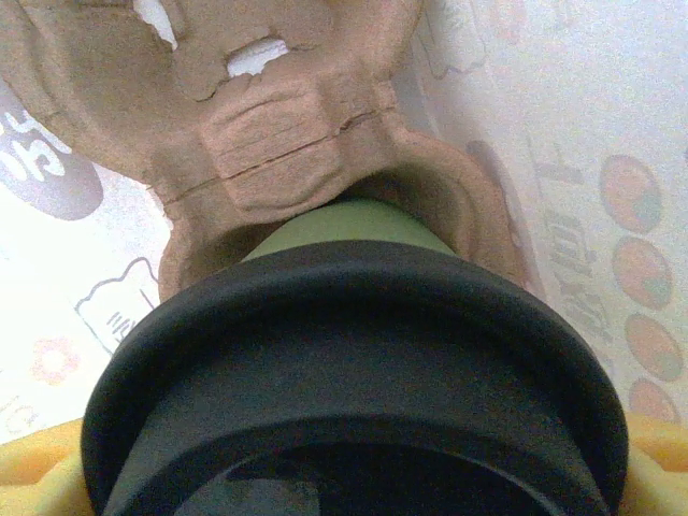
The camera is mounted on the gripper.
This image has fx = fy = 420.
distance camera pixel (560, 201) 15.9 cm
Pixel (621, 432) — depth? 6.2 cm
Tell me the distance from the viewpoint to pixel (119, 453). 6.5 cm
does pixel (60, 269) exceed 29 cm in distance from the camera Nope
